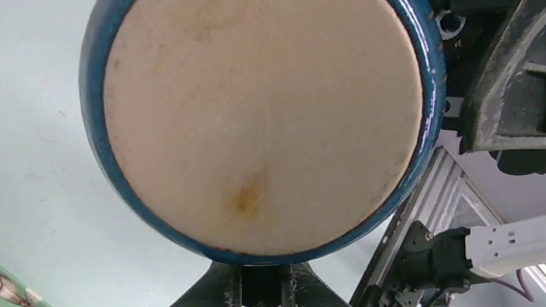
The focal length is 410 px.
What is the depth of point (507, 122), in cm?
12.4
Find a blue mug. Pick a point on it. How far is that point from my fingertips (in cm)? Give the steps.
Where the fingertips would meet: at (264, 244), depth ≈ 14.9 cm
Blue mug: at (262, 78), depth ≈ 8.4 cm
Forward = object depth - fingertip depth = 8.4 - 14.9 = -6.5 cm
Right of the fingertips ≈ 0.0 cm
Down from the fingertips ≈ -4.2 cm
Straight-line distance = sqrt(forward^2 + right^2 + down^2) = sqrt((-6.5)^2 + 0.0^2 + (-4.2)^2) = 7.7 cm
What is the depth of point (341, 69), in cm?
8.3
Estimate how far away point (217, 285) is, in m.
0.097
